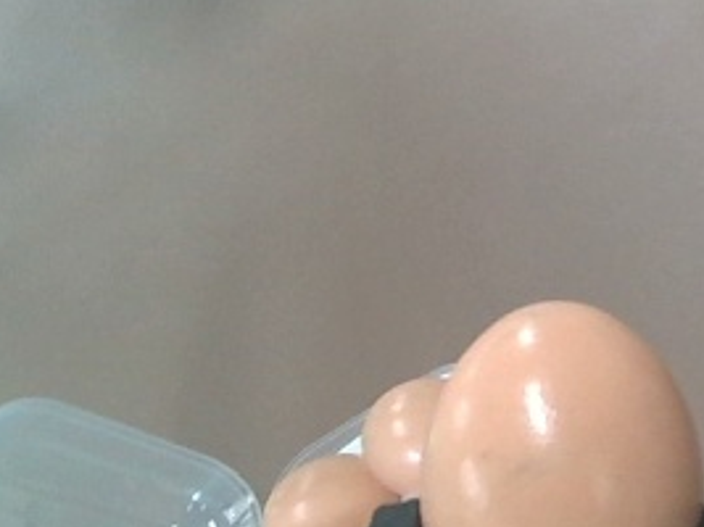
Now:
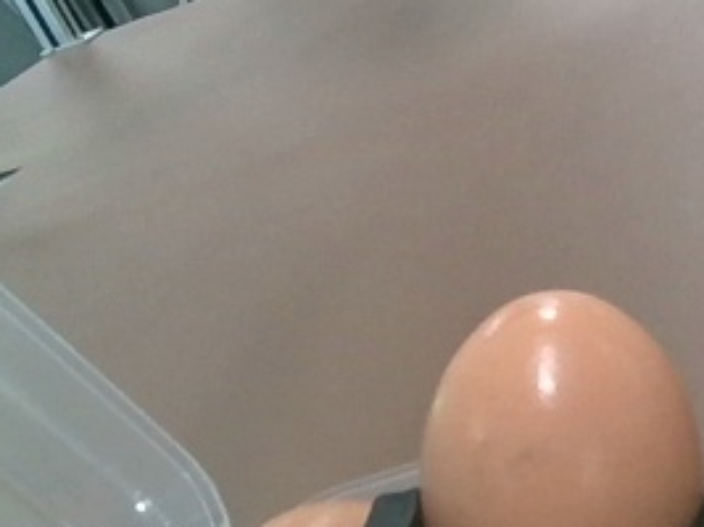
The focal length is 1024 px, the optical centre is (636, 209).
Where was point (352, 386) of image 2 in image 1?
[285, 357]
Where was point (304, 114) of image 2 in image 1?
[149, 107]
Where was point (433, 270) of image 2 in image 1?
[313, 248]
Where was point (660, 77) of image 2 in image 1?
[441, 28]
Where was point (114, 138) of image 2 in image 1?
out of view
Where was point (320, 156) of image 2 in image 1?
[182, 152]
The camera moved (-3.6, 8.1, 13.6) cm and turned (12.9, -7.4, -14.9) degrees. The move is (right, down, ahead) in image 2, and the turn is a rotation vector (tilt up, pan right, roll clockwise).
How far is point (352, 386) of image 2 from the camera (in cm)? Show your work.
Match in image 1: (285, 357)
Lens distortion: small
Corrected for the turn = (285, 357) rotated by (-12.9, 7.4, 14.9) degrees = (357, 509)
Shift in y = 509 − 386 = 123 px
Pixels from centre = 509 − 209 = 300 px
Depth = (focal length × move down − pixels from centre × move ahead) ÷ shift = (1024 × 8.1 − 300 × 13.6) ÷ 123 = (8294.4 − 4080) ÷ 123 = 4214.4 ÷ 123 = 34.3 cm
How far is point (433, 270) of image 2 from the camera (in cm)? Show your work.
Match in image 1: (313, 248)
Lens distortion: small
Corrected for the turn = (313, 248) rotated by (-12.9, 7.4, 14.9) degrees = (417, 409)
Shift in y = 409 − 270 = 139 px
Pixels from centre = 409 − 209 = 200 px
Depth = (focal length × move down − pixels from centre × move ahead) ÷ shift = (1024 × 8.1 − 200 × 13.6) ÷ 139 = (8294.4 − 2720) ÷ 139 = 5574.4 ÷ 139 = 40.1 cm
